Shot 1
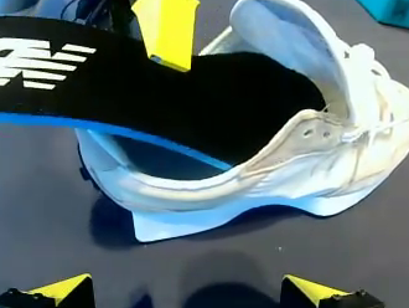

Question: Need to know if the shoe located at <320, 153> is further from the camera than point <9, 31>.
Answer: Yes.

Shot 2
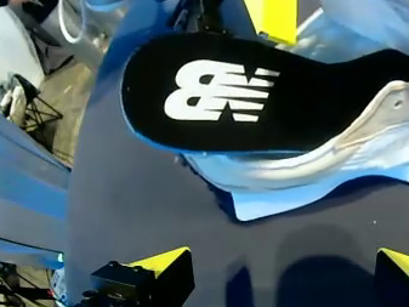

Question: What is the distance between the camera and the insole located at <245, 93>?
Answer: About 102 mm.

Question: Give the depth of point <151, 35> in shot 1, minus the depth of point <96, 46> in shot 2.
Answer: -1420 mm.

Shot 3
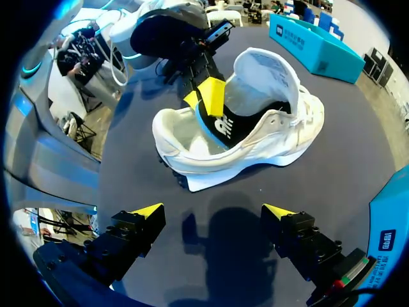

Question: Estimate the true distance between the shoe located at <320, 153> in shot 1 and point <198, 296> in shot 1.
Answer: About 136 mm.

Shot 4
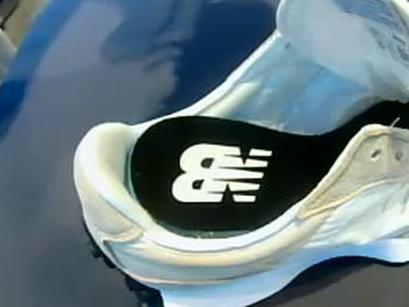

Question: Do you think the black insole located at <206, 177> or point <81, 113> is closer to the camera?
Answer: The black insole located at <206, 177>.

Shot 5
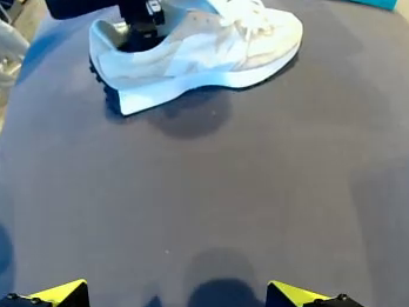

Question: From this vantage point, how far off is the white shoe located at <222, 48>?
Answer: About 269 mm.

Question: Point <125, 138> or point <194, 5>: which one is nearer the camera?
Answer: Point <194, 5>.

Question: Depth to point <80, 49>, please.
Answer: About 399 mm.

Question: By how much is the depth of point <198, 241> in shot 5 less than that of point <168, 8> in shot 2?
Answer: 174 mm.

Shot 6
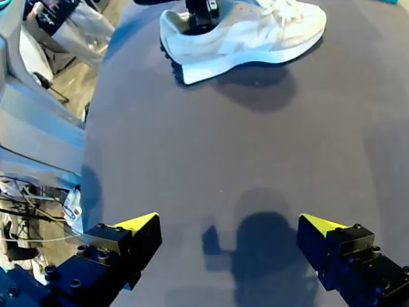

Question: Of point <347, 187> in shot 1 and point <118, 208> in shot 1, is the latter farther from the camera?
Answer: Yes.

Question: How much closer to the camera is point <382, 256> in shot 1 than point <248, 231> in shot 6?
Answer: 49 mm.

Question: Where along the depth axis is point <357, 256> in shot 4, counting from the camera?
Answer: About 191 mm.

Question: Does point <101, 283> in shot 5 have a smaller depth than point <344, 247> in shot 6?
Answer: No.

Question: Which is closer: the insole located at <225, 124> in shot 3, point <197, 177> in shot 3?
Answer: The insole located at <225, 124> in shot 3.

